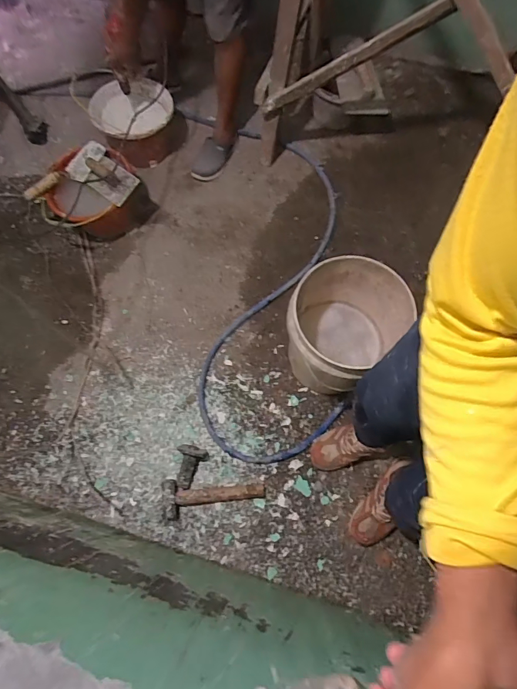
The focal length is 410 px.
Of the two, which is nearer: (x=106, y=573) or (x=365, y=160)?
(x=106, y=573)

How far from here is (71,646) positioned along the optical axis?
500 mm

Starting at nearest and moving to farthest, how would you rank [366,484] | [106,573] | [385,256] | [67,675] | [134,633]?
1. [67,675]
2. [134,633]
3. [106,573]
4. [366,484]
5. [385,256]

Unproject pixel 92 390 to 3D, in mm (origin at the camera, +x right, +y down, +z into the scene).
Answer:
(-516, 143, 1282)

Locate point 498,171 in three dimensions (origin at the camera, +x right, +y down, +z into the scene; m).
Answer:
(0.136, -0.098, 0.234)

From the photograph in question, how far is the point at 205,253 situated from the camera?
1.447 metres

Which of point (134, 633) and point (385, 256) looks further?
point (385, 256)

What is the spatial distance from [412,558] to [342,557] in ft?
0.641

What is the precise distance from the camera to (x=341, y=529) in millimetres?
1178

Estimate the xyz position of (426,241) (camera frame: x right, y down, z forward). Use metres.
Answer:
(0.571, -0.350, 1.397)

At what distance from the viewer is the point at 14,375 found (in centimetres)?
128.7

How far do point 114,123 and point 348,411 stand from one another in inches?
48.56

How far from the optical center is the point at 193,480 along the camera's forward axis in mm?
1214

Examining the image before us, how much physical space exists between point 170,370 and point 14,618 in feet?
2.741

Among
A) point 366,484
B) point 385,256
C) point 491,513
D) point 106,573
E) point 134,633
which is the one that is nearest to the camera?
point 491,513

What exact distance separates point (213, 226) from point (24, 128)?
82.3 centimetres

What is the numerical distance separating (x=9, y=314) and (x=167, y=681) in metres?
1.226

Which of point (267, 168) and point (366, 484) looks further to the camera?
point (267, 168)

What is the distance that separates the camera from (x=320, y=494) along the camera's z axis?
3.983 feet

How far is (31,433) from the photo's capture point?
1.236 meters

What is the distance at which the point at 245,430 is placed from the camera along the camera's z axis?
1.262 m

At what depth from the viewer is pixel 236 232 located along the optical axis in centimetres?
149.5

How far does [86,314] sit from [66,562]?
792 mm
